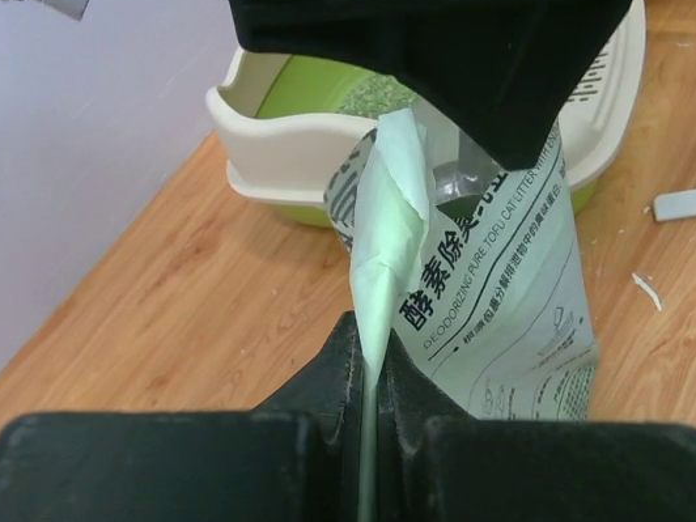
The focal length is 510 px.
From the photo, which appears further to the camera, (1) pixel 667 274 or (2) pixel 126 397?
(2) pixel 126 397

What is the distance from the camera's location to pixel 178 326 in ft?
1.781

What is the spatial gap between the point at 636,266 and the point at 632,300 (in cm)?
2.9

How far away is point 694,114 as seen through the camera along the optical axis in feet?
1.352

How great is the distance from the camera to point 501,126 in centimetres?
16.8

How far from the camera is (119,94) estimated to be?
632 millimetres

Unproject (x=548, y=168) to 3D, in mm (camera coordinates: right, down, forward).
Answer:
(79, -37, 198)

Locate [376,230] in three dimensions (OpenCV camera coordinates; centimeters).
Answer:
(0.8, -0.8, 13.6)

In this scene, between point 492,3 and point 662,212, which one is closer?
point 492,3

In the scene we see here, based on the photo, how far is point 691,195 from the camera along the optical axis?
36.5cm

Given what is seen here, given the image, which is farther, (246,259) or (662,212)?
(246,259)

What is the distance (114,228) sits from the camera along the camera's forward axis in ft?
2.239

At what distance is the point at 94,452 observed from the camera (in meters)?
0.033

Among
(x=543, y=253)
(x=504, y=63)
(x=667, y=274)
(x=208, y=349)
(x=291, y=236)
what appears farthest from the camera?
(x=291, y=236)

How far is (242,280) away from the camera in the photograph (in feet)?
1.768

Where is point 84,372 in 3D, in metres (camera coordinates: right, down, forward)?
(-0.289, 0.122, 0.569)

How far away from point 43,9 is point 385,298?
603mm

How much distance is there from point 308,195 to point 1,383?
1.535ft

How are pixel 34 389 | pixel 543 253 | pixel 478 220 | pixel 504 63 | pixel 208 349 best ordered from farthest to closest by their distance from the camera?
pixel 34 389 > pixel 208 349 > pixel 543 253 > pixel 478 220 > pixel 504 63

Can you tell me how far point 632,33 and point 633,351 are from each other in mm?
239

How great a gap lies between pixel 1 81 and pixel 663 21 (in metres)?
0.672

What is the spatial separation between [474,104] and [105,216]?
24.39 inches

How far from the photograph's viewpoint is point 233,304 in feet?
1.726
